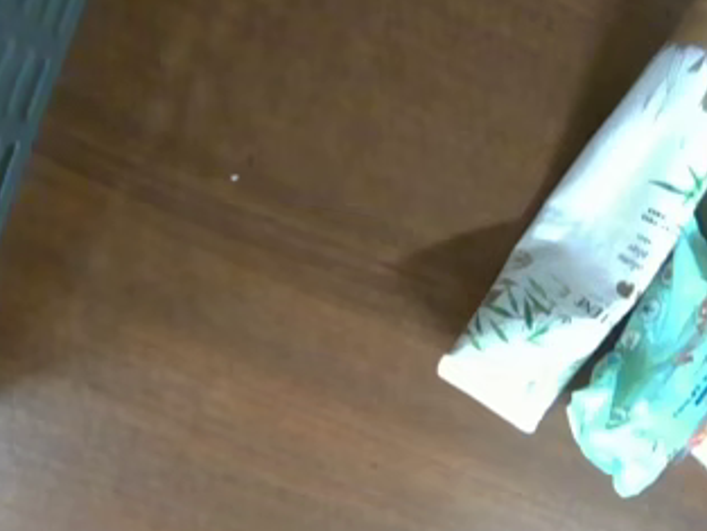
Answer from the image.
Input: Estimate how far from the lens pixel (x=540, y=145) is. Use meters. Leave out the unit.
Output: 0.359
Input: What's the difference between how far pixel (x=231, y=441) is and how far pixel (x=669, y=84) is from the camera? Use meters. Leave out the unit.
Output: 0.050
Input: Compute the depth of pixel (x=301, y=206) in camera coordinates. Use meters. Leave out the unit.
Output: 0.361
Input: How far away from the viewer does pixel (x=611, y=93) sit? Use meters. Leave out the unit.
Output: 0.357
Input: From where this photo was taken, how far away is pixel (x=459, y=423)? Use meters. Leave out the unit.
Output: 0.369
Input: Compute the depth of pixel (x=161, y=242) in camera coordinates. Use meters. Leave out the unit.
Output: 0.362
